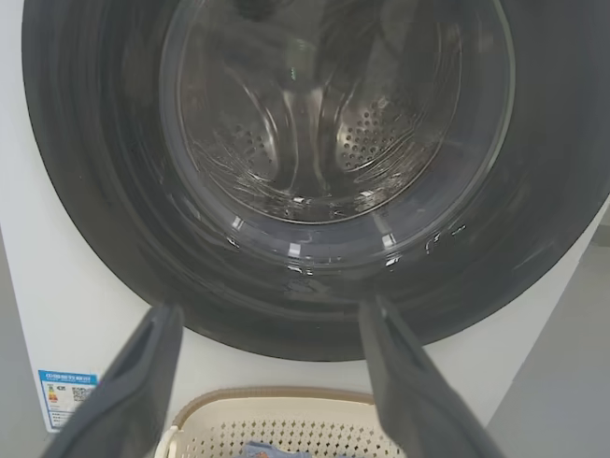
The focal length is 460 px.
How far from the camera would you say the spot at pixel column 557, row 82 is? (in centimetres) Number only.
36.1
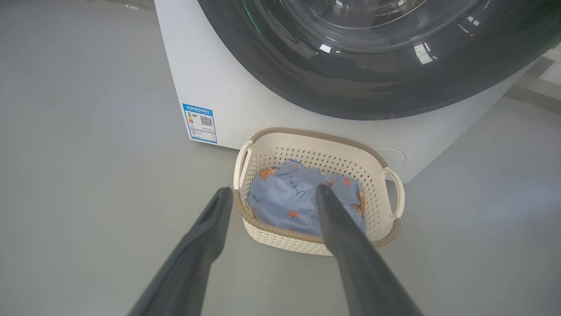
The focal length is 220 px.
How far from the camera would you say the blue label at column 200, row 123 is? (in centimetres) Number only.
48.2
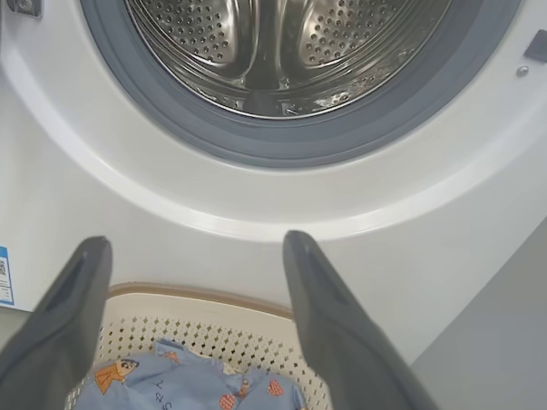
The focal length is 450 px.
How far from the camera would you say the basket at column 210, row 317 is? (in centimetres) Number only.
49.6
